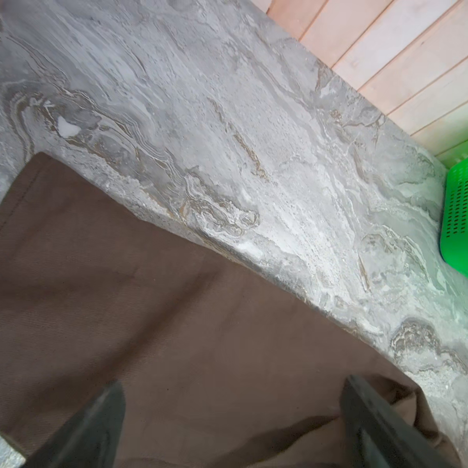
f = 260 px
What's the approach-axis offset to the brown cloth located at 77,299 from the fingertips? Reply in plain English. Along where the gripper points, the separation between its tips and the brown cloth located at 77,299 is 4.9 inches.
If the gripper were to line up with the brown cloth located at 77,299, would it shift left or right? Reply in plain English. Relative to the end effector, the brown cloth located at 77,299 falls on the left.
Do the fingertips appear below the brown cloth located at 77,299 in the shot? Yes.
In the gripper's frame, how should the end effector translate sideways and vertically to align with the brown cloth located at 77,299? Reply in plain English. The sideways and vertical offset from the gripper's axis to the brown cloth located at 77,299 is 5.3 inches left and 2.3 inches down.
